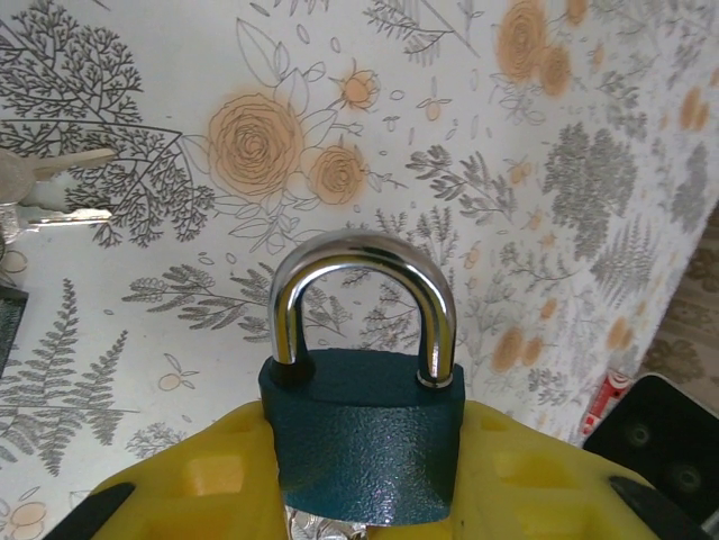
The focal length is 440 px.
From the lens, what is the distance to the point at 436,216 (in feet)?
0.821

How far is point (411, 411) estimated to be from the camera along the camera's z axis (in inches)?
2.76

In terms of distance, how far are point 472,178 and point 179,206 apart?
0.167 m

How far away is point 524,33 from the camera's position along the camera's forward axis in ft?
0.813

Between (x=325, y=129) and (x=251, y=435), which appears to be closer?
(x=251, y=435)

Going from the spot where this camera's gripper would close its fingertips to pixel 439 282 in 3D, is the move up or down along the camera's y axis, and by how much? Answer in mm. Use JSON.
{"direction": "up", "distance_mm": 32}

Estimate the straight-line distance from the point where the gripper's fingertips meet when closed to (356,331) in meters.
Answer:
0.146

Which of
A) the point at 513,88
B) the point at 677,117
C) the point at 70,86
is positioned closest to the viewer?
the point at 70,86

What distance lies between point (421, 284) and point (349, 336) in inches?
6.93

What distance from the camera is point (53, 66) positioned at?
12.9 centimetres

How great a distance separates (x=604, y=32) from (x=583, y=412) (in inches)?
15.58

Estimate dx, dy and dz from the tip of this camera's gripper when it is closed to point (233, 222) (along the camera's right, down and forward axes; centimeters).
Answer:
(-5.5, -5.4, 8.5)

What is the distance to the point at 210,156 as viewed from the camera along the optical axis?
0.165 metres

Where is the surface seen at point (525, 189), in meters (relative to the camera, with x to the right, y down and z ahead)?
(0.109, -0.055, 0.295)

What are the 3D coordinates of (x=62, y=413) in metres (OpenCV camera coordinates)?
(-0.112, 0.053, 0.161)

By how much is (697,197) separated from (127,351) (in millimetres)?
608

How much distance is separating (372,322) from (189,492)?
183mm

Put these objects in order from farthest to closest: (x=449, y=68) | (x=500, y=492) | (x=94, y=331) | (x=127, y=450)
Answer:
(x=449, y=68)
(x=127, y=450)
(x=94, y=331)
(x=500, y=492)

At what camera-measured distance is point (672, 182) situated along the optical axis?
0.453 m

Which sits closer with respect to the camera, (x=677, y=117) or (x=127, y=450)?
(x=127, y=450)

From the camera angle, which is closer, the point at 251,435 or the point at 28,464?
the point at 251,435

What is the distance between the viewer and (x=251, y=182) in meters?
0.178

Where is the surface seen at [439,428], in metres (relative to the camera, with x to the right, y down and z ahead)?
(0.014, 0.029, 0.079)

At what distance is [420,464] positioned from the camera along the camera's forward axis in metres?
0.077

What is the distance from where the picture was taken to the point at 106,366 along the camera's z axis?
16.5 centimetres

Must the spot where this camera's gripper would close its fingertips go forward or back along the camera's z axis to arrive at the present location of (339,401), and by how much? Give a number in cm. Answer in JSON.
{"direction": "back", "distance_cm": 2.1}

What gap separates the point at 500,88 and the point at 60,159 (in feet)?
0.721
